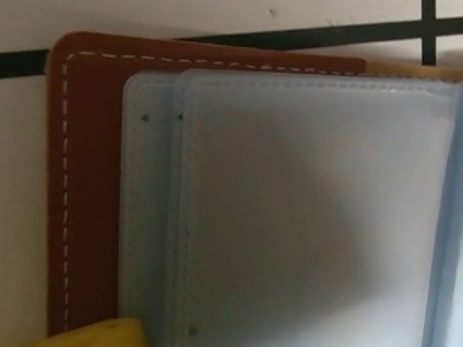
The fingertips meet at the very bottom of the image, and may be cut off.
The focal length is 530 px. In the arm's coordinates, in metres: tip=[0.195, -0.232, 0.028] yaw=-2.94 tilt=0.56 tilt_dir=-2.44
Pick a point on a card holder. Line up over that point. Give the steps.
Card holder: pixel (315, 223)
Going straight down, the gripper lands at: (295, 324)
Offset right in the image ≈ 0.004 m
Offset up in the image ≈ 0.020 m
Image right, in the arm's axes = (cos(yaw), sin(yaw)) = (cos(-2.94), sin(-2.94)) = (-0.980, -0.200)
Image up, in the arm's axes = (-sin(yaw), cos(yaw)) = (0.200, -0.980)
Move = offset right × image right + offset up × image up = 0.004 × (-0.980, -0.200) + 0.020 × (0.200, -0.980) = (0.000, -0.020) m
New position = tip + move = (0.195, -0.232) + (0.000, -0.020) = (0.195, -0.252) m
Distance to move = √(0.000² + (-0.020)²) = 0.02000 m
Lined up already (within 0.02 m)? 0.02000 ≥ 0.02, so no
